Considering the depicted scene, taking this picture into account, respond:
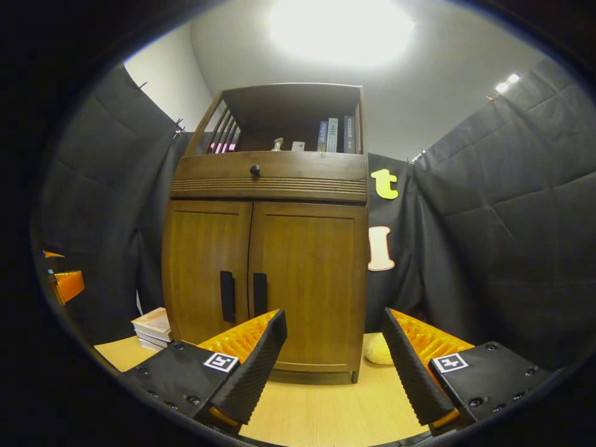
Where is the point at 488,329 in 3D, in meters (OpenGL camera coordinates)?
(0.881, -0.600, -0.495)

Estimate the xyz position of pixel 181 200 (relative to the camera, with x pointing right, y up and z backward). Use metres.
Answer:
(-0.249, 0.054, -0.371)

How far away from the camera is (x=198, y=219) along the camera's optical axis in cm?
36.3

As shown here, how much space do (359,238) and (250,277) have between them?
21.7 cm

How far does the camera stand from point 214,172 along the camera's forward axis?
14.89 inches

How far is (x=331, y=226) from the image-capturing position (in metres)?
0.367

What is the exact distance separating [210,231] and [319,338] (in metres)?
0.303

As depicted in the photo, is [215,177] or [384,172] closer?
[215,177]

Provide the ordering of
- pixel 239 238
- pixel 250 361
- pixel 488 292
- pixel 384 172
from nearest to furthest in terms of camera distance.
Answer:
pixel 250 361
pixel 239 238
pixel 488 292
pixel 384 172

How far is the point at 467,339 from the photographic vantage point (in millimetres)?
581

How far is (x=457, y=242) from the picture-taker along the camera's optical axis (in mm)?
873

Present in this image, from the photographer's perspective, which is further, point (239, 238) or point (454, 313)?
point (454, 313)

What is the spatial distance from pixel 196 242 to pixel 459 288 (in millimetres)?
1196

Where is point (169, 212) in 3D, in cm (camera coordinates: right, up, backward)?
(-28.1, 2.8, -36.8)

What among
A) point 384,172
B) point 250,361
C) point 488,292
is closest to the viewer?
point 250,361

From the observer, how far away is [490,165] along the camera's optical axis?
65.6cm

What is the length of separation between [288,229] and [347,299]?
183mm

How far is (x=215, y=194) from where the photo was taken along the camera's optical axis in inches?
14.54

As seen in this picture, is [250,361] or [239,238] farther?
[239,238]

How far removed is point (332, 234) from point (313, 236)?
0.036 m

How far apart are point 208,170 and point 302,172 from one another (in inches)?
7.82

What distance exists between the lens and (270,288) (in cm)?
34.4

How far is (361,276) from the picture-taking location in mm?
342
